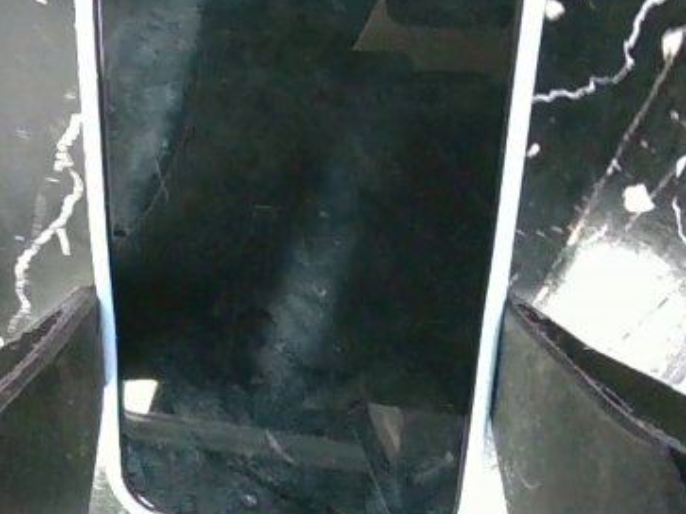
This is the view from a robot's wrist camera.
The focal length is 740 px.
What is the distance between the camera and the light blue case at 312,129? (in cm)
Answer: 12.0
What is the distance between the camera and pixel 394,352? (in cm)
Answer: 13.4
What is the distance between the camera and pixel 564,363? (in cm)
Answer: 10.5
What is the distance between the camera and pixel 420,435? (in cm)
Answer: 13.9
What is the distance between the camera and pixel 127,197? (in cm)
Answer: 12.8
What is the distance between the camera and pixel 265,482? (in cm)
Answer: 14.7
